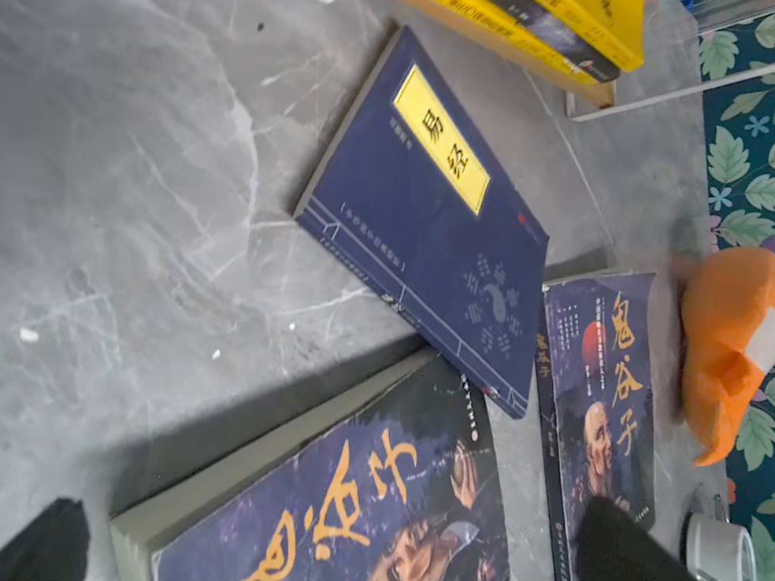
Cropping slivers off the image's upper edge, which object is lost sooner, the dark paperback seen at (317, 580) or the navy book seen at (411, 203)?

the navy book

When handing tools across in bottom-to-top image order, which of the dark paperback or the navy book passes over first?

the dark paperback

